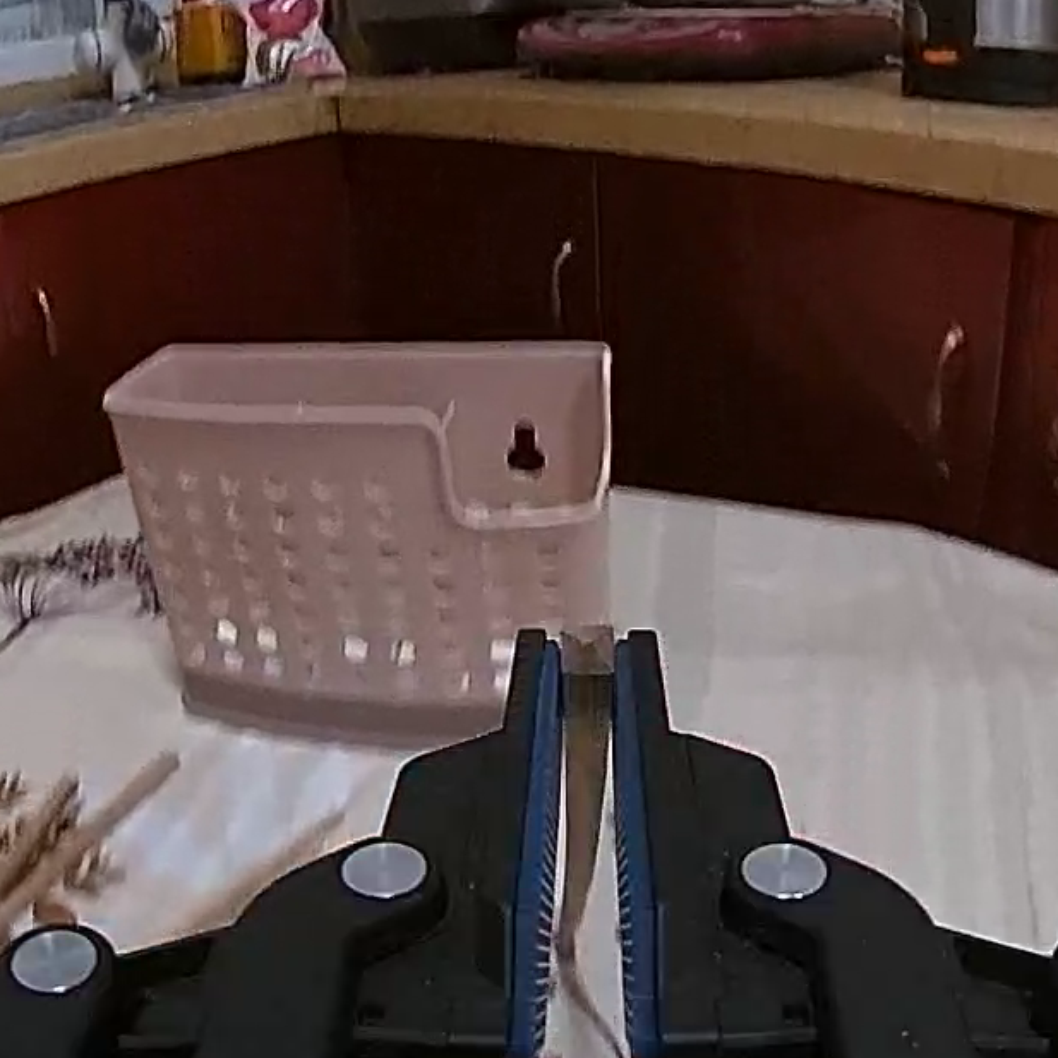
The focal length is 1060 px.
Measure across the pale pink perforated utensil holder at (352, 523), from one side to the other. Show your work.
Actual size ~ 15.5 cm
Edges: (357, 346), (358, 733)
Apparent size = sqrt((358 - 357)**2 + (733 - 346)**2) = 387 px
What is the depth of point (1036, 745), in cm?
38.2
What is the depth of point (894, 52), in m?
1.032
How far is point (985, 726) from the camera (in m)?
0.396
